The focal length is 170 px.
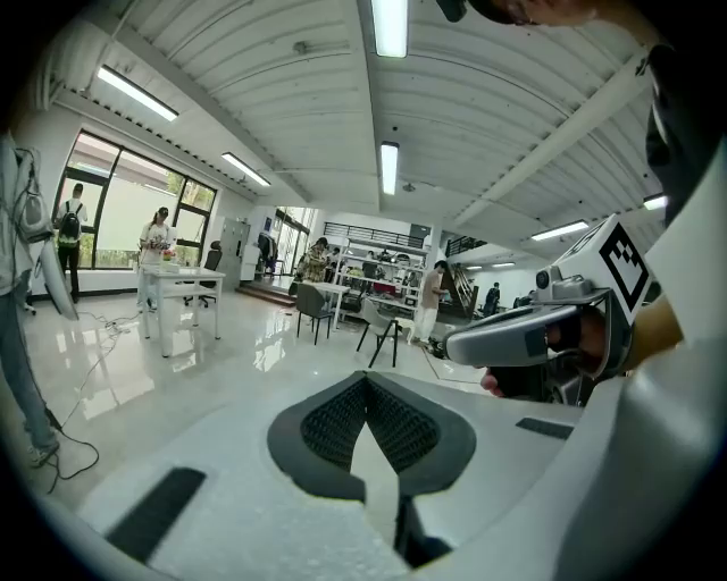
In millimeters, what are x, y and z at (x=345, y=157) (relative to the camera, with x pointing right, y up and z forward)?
(-283, 2092, 2333)

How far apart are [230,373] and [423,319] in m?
2.911

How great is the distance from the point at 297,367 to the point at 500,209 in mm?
4267

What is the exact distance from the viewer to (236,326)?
7.006ft

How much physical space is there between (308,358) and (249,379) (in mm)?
743

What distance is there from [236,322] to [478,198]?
4.347m

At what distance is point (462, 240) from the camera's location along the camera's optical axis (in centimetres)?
486.7

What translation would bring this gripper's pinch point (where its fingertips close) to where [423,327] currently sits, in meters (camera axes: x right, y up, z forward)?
(1.075, -0.657, 2.894)

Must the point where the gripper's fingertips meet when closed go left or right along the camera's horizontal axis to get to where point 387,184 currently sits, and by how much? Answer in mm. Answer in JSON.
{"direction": "right", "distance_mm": 360}

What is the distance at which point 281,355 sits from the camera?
177.0 cm

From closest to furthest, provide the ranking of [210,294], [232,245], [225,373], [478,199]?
[225,373] < [210,294] < [478,199] < [232,245]

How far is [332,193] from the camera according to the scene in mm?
3751

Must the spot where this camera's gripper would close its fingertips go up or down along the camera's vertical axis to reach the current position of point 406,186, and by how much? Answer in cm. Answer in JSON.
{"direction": "up", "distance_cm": 161.1}

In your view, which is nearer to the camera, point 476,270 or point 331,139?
point 331,139

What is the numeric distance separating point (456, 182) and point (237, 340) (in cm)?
391.4

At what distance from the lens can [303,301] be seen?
2179 millimetres

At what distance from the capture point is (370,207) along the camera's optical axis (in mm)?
4051

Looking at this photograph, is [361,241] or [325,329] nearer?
[325,329]

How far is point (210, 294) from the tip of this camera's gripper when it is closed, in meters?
2.233

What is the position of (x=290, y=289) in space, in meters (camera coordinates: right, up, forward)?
(-1.405, -0.026, 3.140)

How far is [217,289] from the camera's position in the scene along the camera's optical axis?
1602 mm

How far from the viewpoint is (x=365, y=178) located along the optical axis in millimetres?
2903

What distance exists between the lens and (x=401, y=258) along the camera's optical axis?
3.614 m

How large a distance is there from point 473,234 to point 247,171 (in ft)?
16.774

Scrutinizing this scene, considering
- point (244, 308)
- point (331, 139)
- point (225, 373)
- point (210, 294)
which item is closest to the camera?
point (225, 373)

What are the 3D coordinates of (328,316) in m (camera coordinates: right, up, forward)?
(-0.497, -0.392, 2.401)

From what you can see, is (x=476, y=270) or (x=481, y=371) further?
(x=476, y=270)
